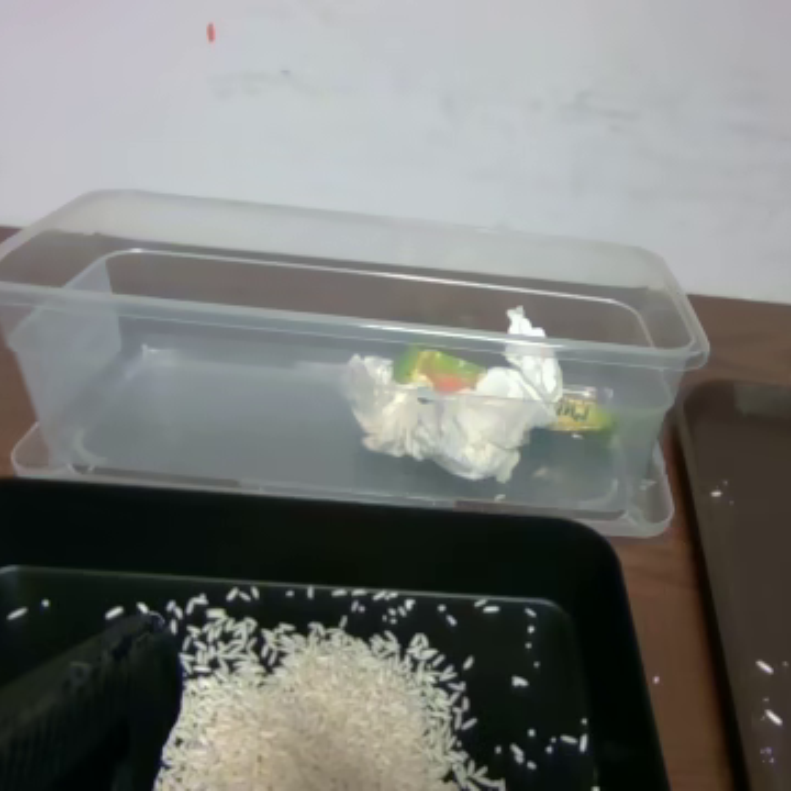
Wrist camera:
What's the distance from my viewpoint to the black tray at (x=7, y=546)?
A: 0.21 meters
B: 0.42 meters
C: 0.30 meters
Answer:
C
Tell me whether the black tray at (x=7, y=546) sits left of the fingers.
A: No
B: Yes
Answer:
B
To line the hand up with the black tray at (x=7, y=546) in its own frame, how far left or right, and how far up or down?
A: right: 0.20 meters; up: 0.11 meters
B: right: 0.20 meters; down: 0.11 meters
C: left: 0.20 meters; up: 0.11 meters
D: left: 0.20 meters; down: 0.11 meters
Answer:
D
